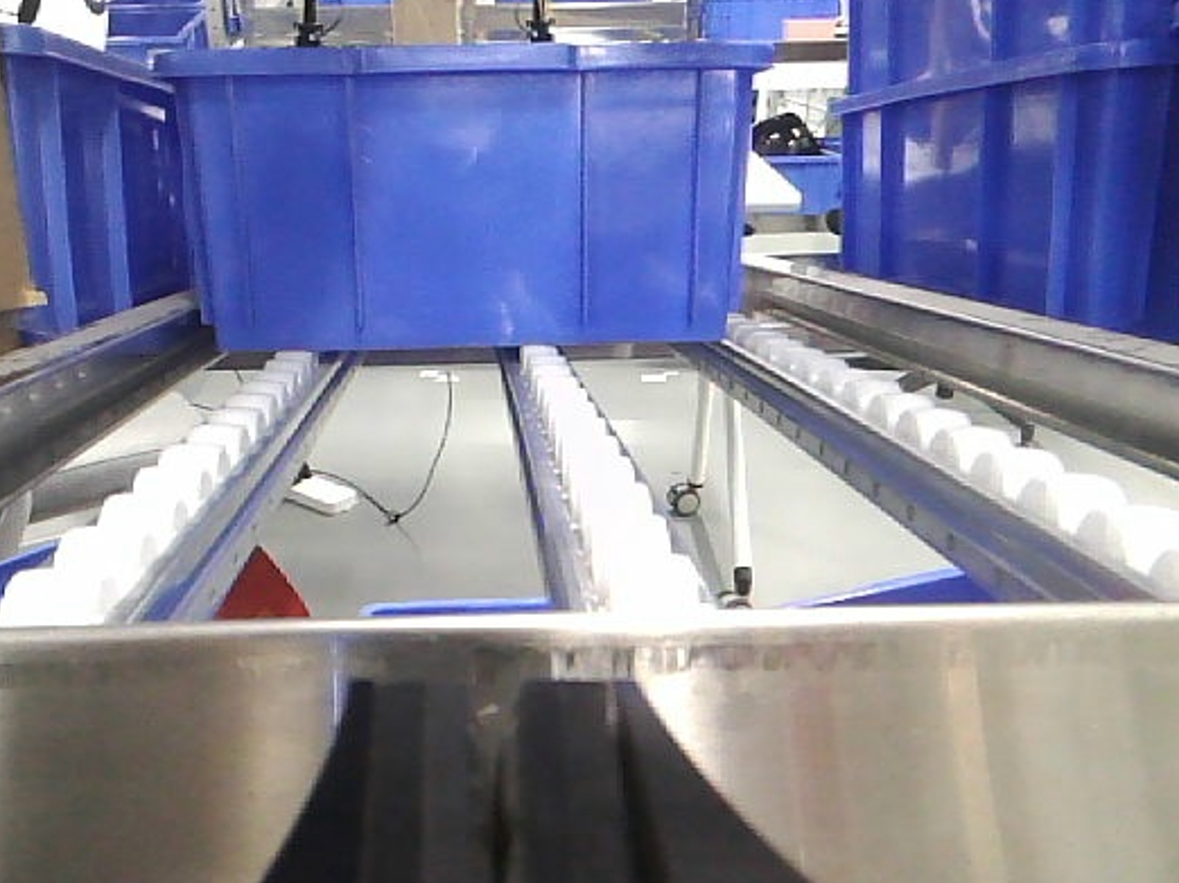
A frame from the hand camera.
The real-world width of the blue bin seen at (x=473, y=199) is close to 179 mm.
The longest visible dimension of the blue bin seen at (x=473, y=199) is 346 mm.
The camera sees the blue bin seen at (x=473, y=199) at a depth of 678 mm.
